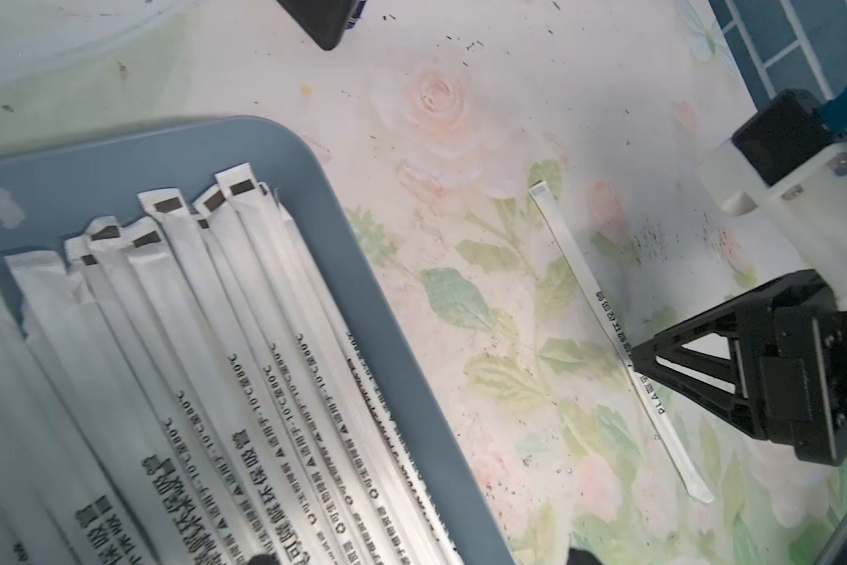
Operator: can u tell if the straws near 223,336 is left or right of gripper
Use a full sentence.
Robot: To grasp the straws near 223,336, the jaws have to slide left.
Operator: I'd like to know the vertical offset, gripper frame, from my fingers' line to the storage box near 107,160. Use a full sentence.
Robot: The gripper's vertical error to the storage box near 107,160, expressed in its own frame, is 6.9 centimetres up.
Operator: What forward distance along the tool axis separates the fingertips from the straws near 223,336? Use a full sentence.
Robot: Ignoring sideways offset, the straws near 223,336 are ahead of the fingertips along the approach axis by 9.1 centimetres.
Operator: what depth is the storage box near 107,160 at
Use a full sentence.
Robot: The camera sees the storage box near 107,160 at a depth of 14.9 centimetres.
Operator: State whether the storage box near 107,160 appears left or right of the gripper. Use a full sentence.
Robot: Relative to the gripper, the storage box near 107,160 is on the left.
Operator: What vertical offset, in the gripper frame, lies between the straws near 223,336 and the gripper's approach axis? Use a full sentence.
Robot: According to the wrist camera, the straws near 223,336 sit relative to the claw's center line at 0.4 centimetres up.
